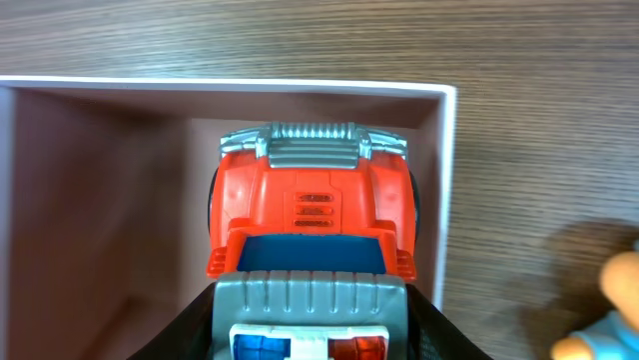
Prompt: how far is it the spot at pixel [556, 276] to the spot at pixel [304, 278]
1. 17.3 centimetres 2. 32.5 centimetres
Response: 1.

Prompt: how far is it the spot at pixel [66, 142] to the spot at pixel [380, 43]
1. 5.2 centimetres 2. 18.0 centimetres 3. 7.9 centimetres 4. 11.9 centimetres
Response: 2.

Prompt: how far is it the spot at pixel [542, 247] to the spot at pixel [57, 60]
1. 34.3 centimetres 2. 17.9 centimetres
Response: 1.

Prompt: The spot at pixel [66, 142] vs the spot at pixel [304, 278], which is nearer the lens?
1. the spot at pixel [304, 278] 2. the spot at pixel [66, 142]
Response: 1.

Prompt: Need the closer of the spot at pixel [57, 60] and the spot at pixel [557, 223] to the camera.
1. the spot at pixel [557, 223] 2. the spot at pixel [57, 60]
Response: 1.

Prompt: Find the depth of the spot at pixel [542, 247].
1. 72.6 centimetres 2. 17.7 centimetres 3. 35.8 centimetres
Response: 2.

